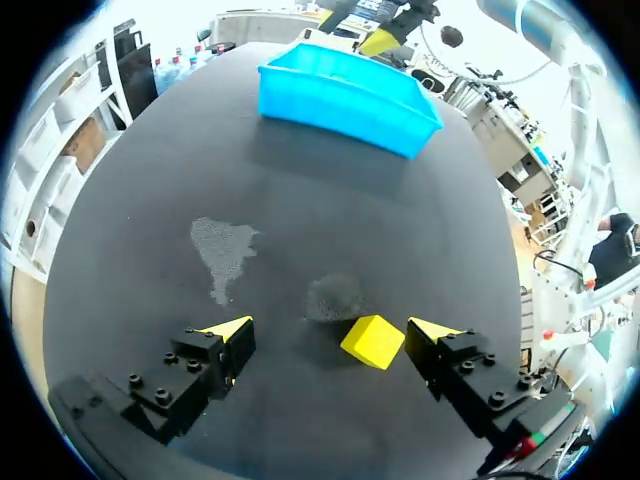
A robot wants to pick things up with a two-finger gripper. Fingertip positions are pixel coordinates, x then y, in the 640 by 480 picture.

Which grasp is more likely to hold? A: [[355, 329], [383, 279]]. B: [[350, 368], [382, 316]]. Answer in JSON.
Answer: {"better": "B", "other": "finger_hits_object"}

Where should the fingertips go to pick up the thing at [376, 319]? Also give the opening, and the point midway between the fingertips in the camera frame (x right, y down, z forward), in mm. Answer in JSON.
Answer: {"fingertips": [[336, 369], [389, 310]], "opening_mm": 65, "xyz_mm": [27, 73, 149]}

